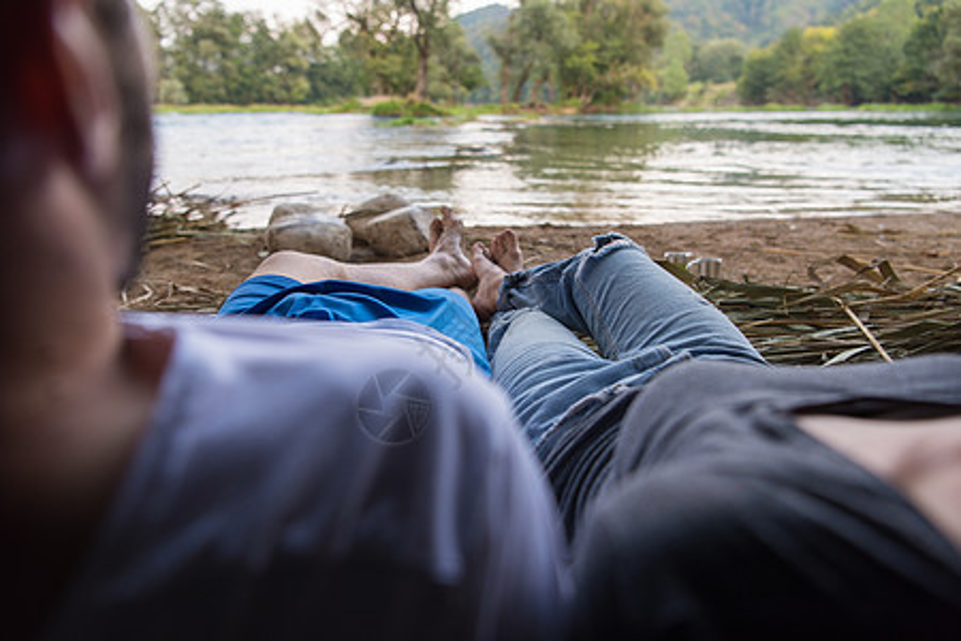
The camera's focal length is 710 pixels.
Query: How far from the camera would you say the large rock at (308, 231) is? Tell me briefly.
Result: The large rock at (308, 231) sits about 2.11 m away.
